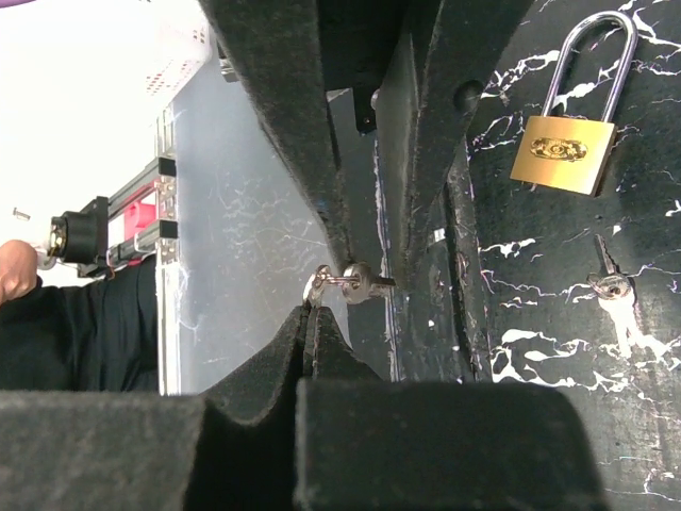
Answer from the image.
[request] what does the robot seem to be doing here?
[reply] it seems to be handling a small key with its gripper, maybe to open a padlock.
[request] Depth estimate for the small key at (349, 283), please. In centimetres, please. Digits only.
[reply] 15.5
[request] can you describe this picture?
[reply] black gripper fingers hold a small metal key near a black marble-patterned surface with a brass padlock and more keys on it, and part of a person shows at the left.
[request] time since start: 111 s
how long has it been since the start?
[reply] 111 s
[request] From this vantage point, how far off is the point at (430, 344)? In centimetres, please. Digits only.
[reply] 39.0
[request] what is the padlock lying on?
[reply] the padlock is on a black surface with white marble-like veins.
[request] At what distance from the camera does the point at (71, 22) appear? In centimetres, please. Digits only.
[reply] 127.1
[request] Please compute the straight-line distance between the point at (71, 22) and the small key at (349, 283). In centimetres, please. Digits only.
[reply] 150.0
